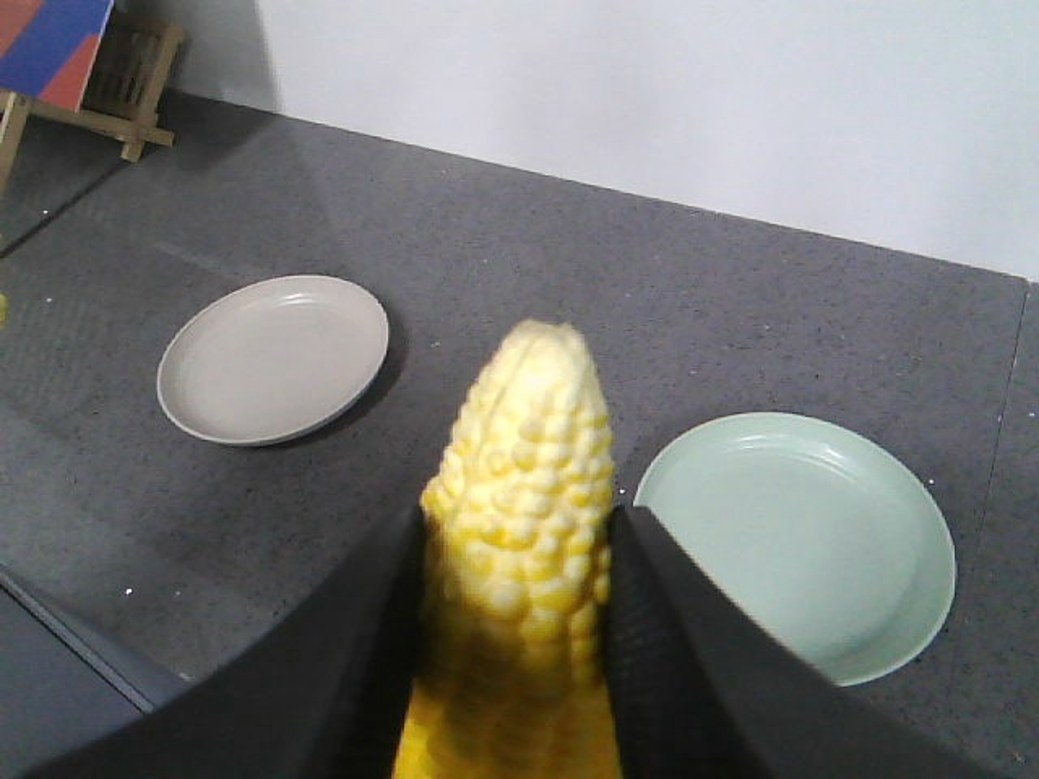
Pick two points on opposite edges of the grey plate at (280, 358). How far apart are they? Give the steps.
True span ~ 19.9 cm
Edge pixels: (163, 407), (385, 315)
Apparent span = sqrt((385 - 163)**2 + (407 - 315)**2) = 240 px
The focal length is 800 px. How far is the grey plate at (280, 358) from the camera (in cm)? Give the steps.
Depth = focal length * true span / apparent span = 800 * 19.9 / 240 = 66.3 cm
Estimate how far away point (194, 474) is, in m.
0.638
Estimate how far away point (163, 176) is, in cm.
94.1
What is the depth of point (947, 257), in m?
0.714
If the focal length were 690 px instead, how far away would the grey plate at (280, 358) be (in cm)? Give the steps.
Depth = focal length * true span / apparent span = 690 * 19.9 / 240 = 57.2 cm
